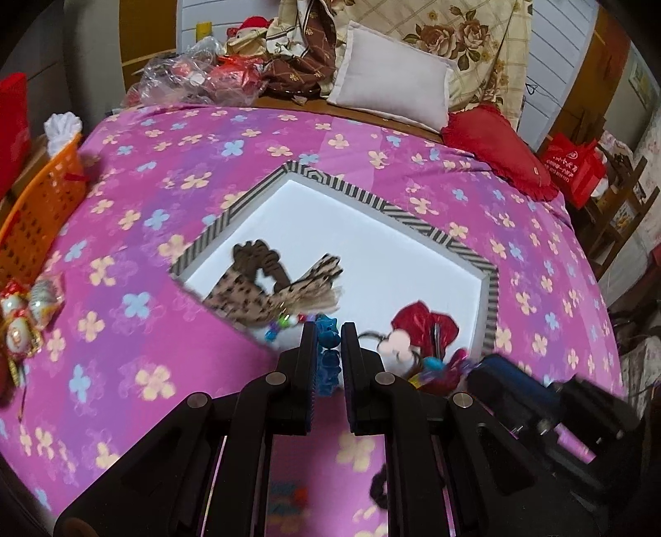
What's nearer the camera in this picture, the spot at column 200, row 81 or the spot at column 361, row 334?
spot at column 361, row 334
How far is the spot at column 364, row 383 from the spot at column 361, row 334 in centimeters? Just the number.
17.6
Now find how far the spot at column 488, row 281 is from the spot at column 241, row 101. Report lengths in centimeters. Just the number.
68.0
Is the spot at column 241, row 101 located more distant from the camera compared to the spot at column 364, row 383? Answer yes or no.
yes
Which is the more distant of the spot at column 203, row 272 and the spot at column 173, row 450?
spot at column 203, row 272
Checking: how far is the spot at column 488, row 281 from my camera right now in centimeters? Just the number.
29.4
how far is it the spot at column 203, row 272 to the spot at column 200, row 81
Report lengths in centimeters. Just the number.
69.6
